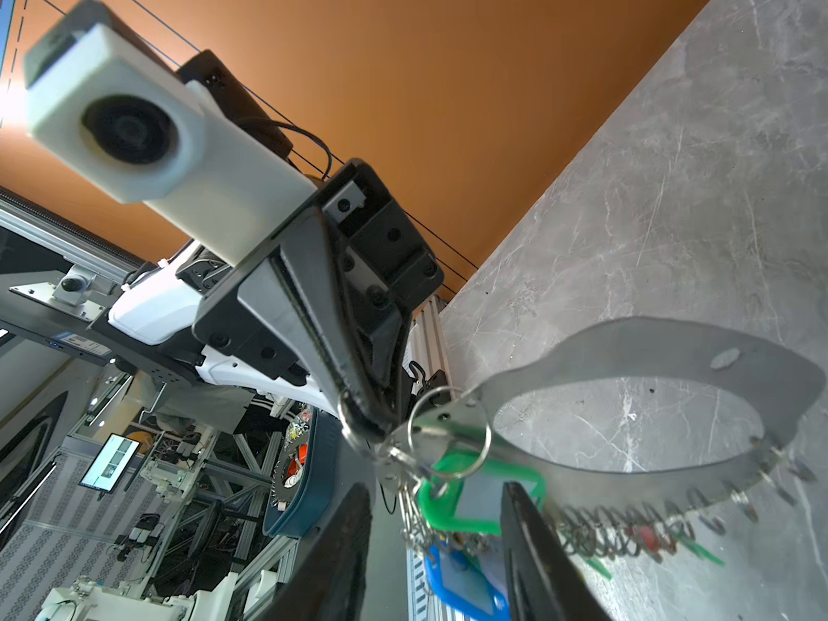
Q: Where is the green tag near (464, 509) vertically relative to where my hand is pointing, in the wrist camera image? Measure in cm. Round it.
A: down 1
Q: Could you work out how far sideways the hand must move to line up with the green tag near (464, 509)? Measure in cm. Round it.
A: right 1
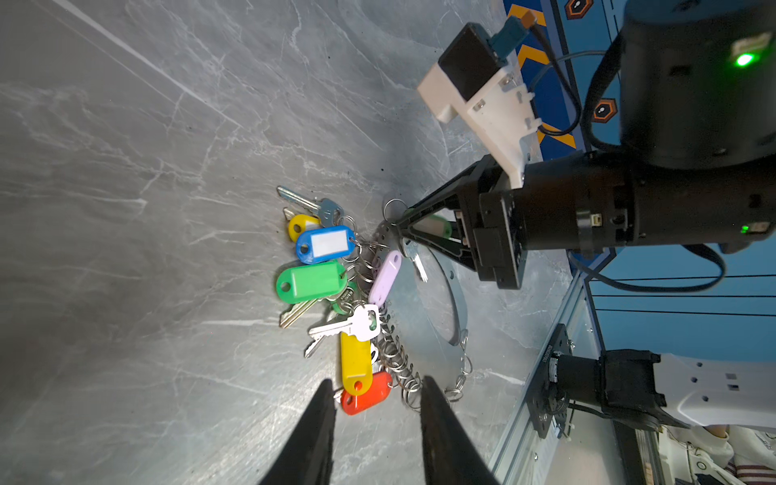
Q: Where is the yellow tag near (303, 223) vertically relative to where my hand is pointing, in the wrist camera image? Measure in cm. Round it.
A: up 1
Q: Could you work out how far sideways the hand must move to line up with the blue tag near (330, 243)? Measure in cm. Round it.
A: left 3
